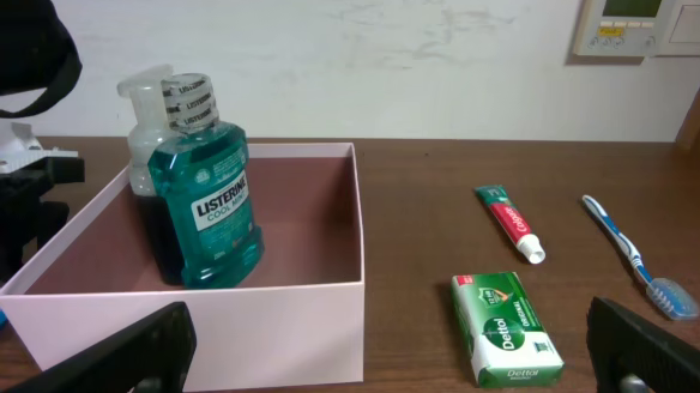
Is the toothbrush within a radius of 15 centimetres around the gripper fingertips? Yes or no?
No

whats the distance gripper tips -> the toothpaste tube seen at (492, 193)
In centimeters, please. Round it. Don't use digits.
Thirty-nine centimetres

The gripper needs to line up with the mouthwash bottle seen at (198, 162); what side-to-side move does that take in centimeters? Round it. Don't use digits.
Twelve centimetres to the left

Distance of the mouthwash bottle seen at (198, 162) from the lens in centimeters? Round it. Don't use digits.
Twenty-six centimetres

